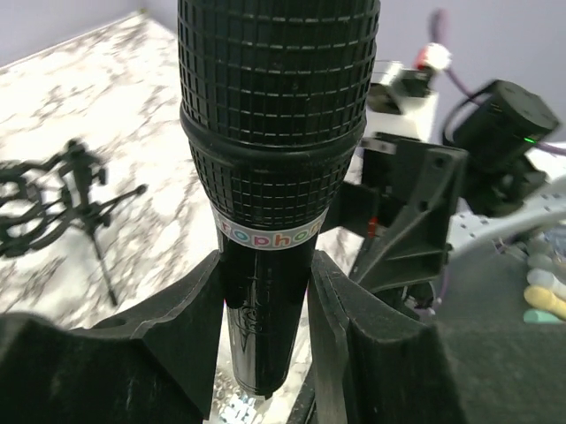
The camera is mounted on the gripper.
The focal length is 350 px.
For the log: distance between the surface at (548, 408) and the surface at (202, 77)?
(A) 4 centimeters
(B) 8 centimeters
B
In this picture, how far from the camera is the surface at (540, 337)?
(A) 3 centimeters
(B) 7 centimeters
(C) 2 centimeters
A
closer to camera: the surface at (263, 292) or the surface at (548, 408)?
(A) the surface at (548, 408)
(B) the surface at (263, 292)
A
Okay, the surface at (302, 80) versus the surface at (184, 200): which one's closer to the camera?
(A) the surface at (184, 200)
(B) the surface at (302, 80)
B
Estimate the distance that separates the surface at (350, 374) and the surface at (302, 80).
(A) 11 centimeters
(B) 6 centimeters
B
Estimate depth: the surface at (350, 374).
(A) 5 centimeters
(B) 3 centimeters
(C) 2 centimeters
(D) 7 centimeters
D
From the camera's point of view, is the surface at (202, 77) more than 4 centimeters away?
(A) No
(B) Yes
B
